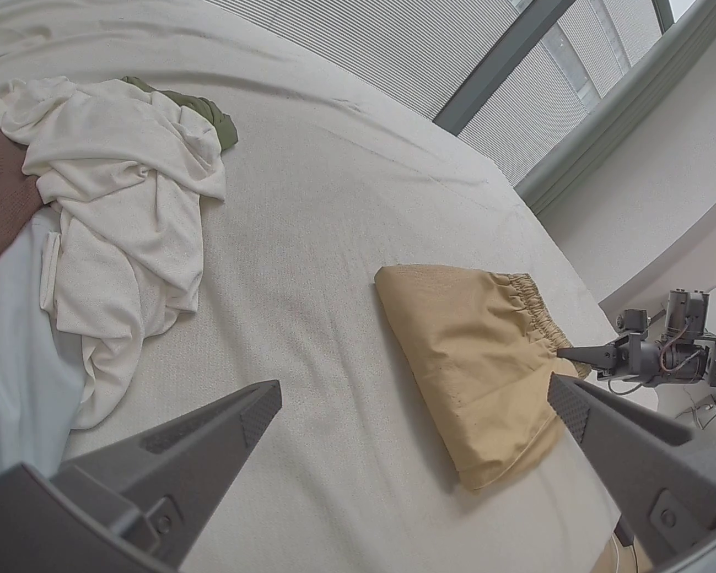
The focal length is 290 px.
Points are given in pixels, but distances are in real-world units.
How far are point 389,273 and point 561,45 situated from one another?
5.179 feet

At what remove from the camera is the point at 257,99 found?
0.410 meters

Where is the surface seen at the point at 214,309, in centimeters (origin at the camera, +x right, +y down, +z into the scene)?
(-11.2, 2.0, 21.7)

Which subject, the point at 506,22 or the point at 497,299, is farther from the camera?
the point at 506,22

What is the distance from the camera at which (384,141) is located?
1.956 feet

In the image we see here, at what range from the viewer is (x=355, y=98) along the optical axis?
0.688 m

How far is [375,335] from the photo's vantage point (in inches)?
11.29

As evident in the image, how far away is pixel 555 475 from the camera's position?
27.5cm

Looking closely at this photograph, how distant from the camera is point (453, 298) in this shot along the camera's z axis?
305 millimetres

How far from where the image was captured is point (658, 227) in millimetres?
1125

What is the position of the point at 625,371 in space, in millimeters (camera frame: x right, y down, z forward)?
(306, 115, 245)

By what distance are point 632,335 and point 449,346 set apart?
0.799ft

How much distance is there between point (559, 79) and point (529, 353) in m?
1.600

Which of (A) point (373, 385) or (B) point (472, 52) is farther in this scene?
(B) point (472, 52)

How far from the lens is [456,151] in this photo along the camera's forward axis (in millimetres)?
974

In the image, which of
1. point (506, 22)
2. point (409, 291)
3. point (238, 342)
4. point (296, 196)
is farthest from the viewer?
point (506, 22)

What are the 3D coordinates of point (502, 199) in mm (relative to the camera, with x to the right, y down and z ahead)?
(525, -313, 919)

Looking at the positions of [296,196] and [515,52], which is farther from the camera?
[515,52]

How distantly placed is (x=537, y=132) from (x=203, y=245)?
5.843ft

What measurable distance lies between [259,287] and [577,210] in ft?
6.905

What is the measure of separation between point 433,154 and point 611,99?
1.437 metres

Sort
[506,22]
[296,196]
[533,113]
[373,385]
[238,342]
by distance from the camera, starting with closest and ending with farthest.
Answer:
[238,342] < [373,385] < [296,196] < [506,22] < [533,113]

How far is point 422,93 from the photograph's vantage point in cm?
113.1
